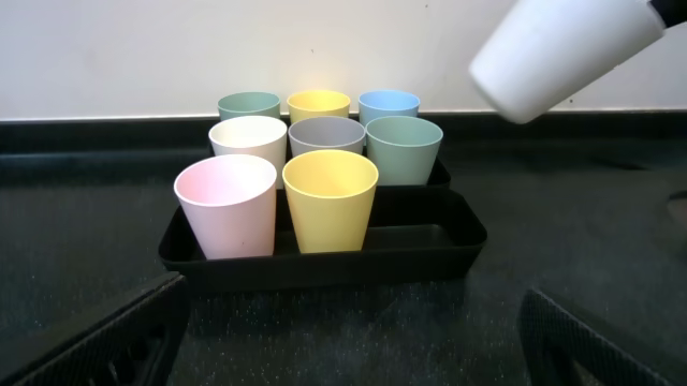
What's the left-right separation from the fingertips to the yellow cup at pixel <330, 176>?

19 mm to the left

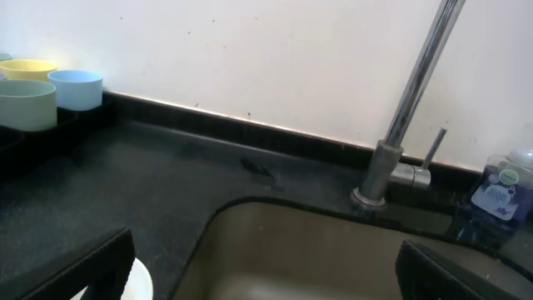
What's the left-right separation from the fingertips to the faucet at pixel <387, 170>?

166 mm to the right

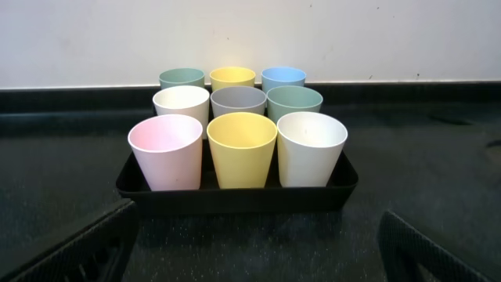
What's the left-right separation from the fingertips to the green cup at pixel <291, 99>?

52 mm to the right

